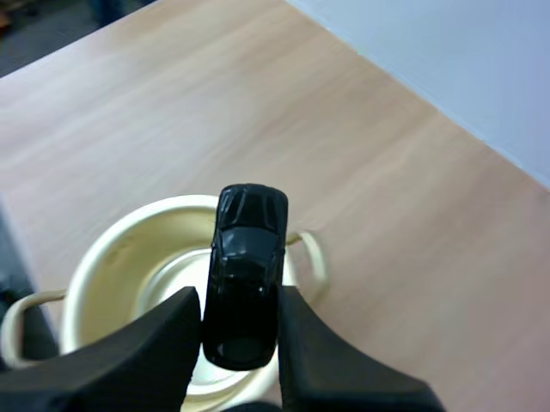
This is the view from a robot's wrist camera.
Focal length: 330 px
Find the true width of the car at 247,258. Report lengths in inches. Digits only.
1.0
